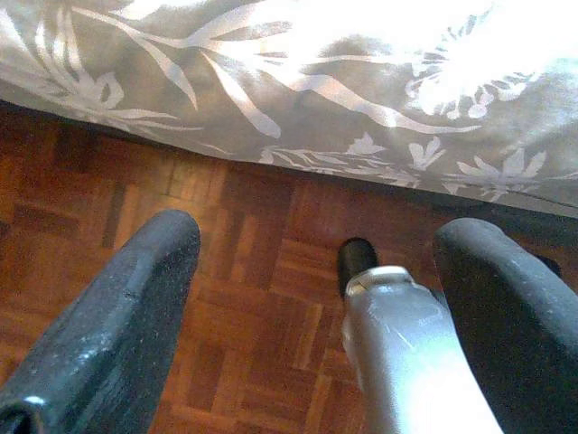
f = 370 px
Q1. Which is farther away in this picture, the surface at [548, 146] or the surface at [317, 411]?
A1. the surface at [317, 411]

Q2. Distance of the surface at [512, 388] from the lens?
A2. approx. 7.0 cm

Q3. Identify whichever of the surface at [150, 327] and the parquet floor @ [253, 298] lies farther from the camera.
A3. the parquet floor @ [253, 298]

